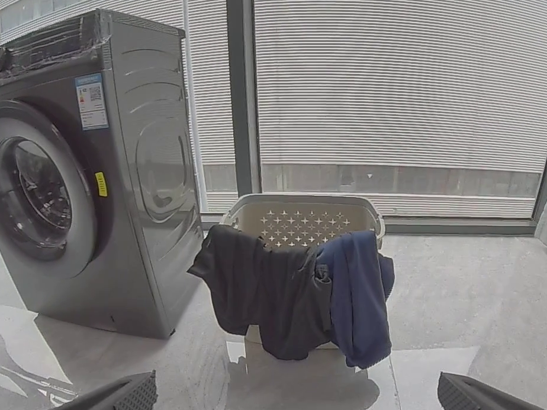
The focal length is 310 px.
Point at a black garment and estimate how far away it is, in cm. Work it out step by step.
Position in the image: (262, 286)
Endpoints: (203, 280), (329, 310)
Size in pixels = √((329 - 203)² + (310 - 280)²) = 130 px
Actual size ≈ 27.2 cm
Distance = focal length · actual size / size in pixels = 310 · 27.2 / 130 = 64.9 cm
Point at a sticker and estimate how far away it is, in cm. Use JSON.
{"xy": [89, 87], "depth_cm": 51.1}
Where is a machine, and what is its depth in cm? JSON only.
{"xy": [73, 119], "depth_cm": 54.2}
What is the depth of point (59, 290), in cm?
77.5
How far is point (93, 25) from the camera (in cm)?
45.7
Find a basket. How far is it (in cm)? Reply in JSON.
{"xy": [290, 220], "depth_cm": 89.0}
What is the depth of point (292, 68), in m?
1.189
